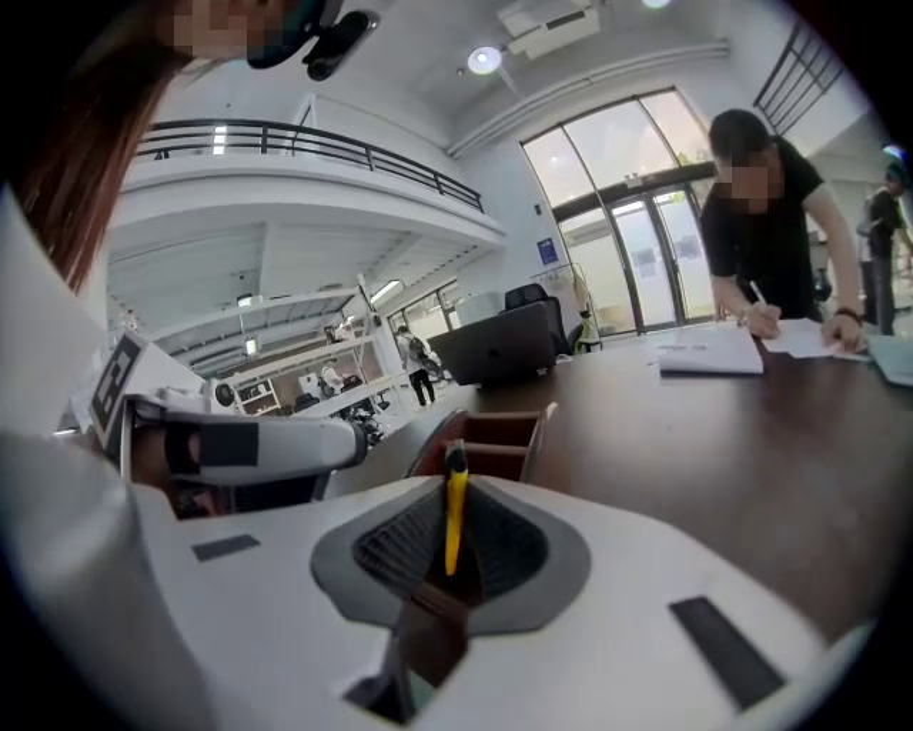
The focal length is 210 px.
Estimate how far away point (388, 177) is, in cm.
171.5
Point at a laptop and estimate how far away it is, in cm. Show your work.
Position in the image: (502, 349)
Edges: (445, 368), (550, 333)
Apparent size = sqrt((550 - 445)**2 + (368 - 333)**2) = 111 px
True size ~ 29.2 cm
Distance = focal length * true size / apparent size = 210 * 29.2 / 111 = 55.2 cm
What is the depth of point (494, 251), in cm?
395.2
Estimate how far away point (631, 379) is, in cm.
38.1
